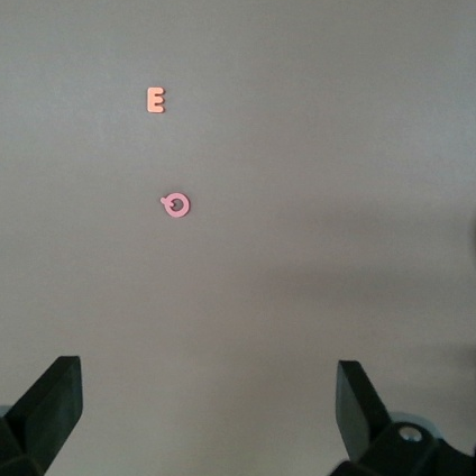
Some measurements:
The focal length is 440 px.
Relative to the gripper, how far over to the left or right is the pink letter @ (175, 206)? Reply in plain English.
Taken left-right from the claw, the pink letter @ (175, 206) is located 2.9 in to the left.
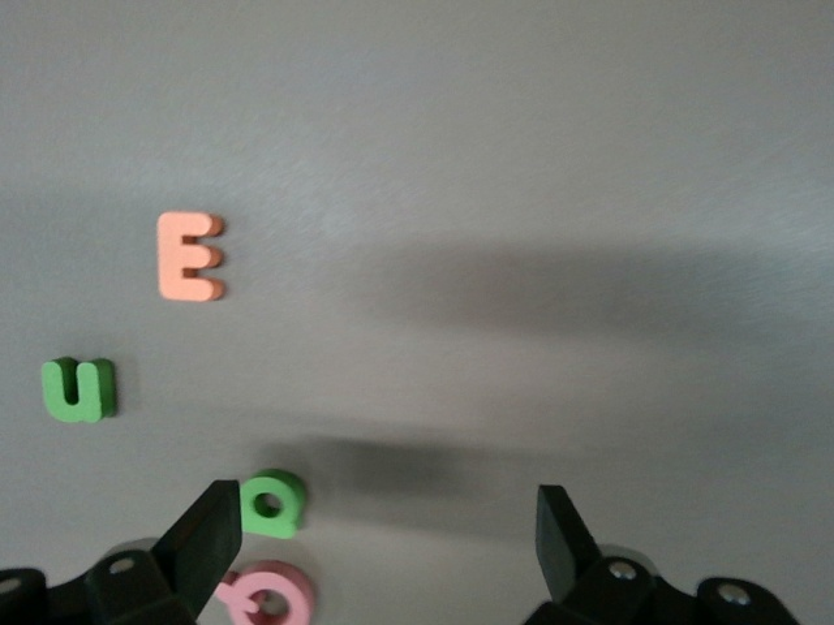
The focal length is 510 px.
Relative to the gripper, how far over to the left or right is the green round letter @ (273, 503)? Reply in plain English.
Taken left-right from the claw, the green round letter @ (273, 503) is located 1.9 in to the left.
